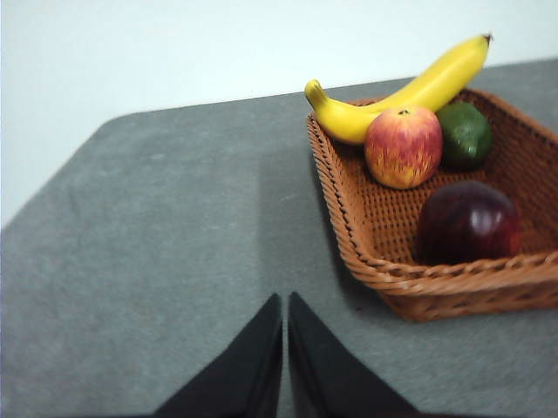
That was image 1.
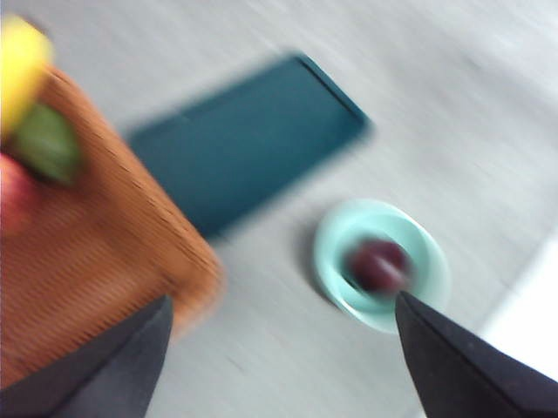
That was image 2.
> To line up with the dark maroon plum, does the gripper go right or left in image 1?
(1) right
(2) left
(1)
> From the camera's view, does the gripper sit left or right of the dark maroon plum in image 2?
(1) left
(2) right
(1)
